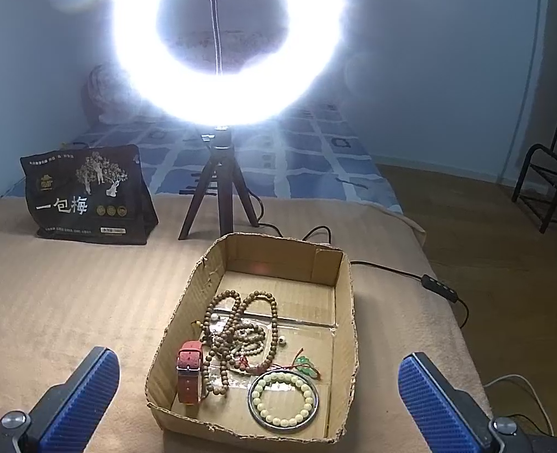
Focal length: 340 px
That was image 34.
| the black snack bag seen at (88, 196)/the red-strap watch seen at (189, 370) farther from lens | the black snack bag |
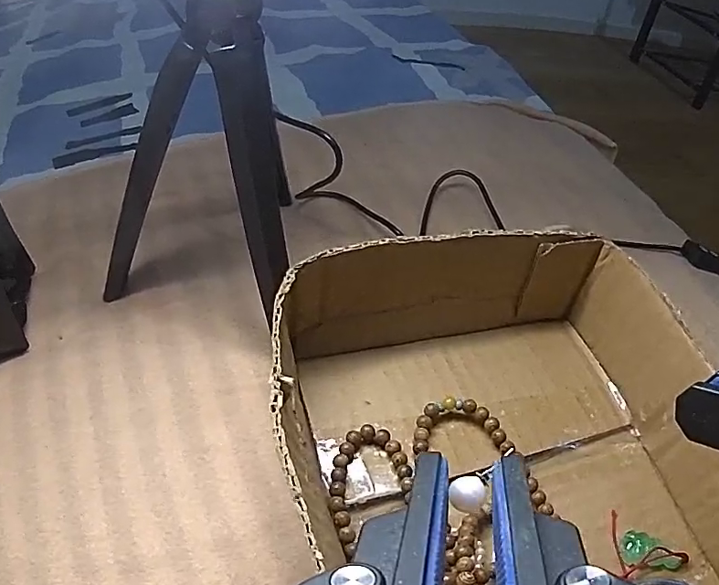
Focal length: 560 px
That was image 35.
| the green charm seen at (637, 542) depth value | 21 cm |
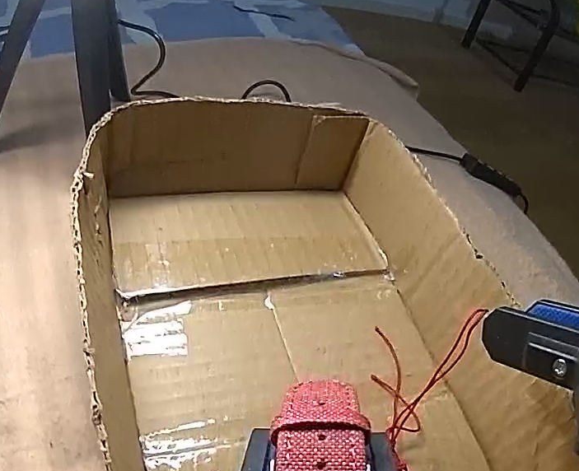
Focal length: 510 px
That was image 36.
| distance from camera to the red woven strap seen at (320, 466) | 9 cm |
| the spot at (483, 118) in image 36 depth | 136 cm |
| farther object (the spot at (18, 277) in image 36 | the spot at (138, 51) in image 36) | the spot at (138, 51) in image 36 |
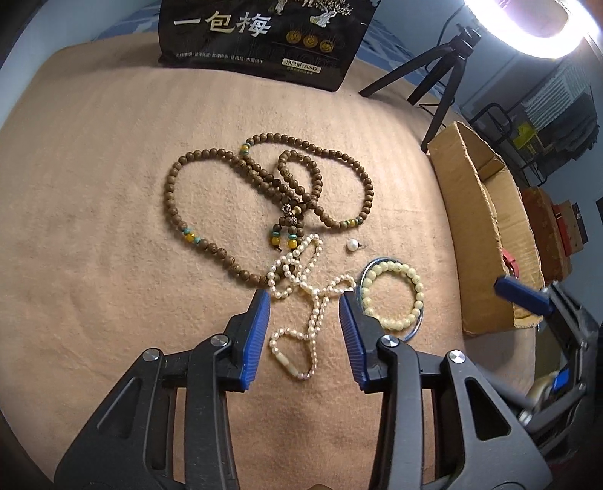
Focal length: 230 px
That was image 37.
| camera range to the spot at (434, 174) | 26 cm |
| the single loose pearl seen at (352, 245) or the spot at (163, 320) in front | the spot at (163, 320) |
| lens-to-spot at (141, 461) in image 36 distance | 18 cm |
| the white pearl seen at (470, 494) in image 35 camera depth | 22 cm |
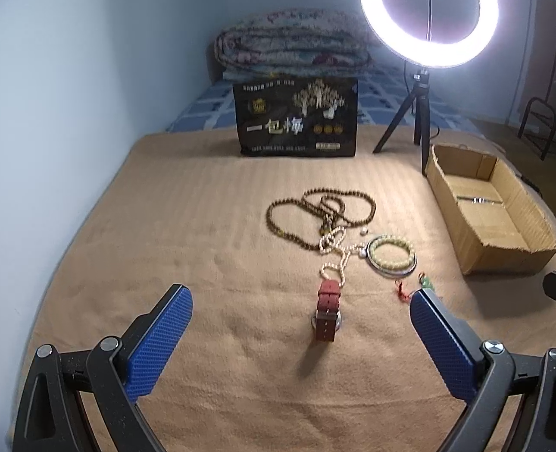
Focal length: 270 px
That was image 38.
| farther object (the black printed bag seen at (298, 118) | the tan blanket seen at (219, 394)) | the black printed bag |
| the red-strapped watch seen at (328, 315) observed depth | 23 cm |
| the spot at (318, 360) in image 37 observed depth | 13 cm |
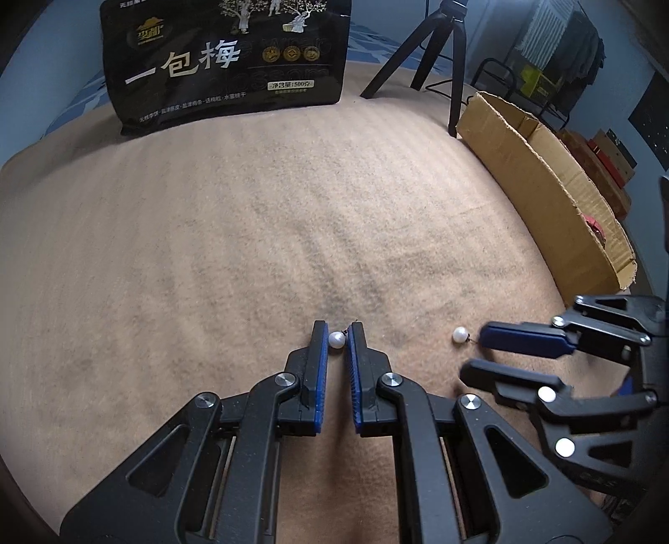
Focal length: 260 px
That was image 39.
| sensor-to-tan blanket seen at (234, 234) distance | 14 cm |
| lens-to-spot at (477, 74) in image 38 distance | 129 cm |
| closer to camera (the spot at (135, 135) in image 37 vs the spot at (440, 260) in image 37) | the spot at (135, 135) in image 37 |
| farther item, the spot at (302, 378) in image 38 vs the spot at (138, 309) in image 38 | the spot at (138, 309) in image 38 |
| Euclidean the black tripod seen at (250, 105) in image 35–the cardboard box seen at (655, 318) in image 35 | 21 cm |
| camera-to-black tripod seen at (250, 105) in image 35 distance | 22 cm |
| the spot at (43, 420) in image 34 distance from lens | 6 cm |
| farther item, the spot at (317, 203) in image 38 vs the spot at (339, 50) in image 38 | the spot at (339, 50) in image 38 |
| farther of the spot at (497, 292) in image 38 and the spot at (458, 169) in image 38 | the spot at (458, 169) in image 38 |
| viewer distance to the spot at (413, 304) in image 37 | 17 cm |
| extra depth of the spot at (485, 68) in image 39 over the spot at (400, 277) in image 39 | 117 cm |
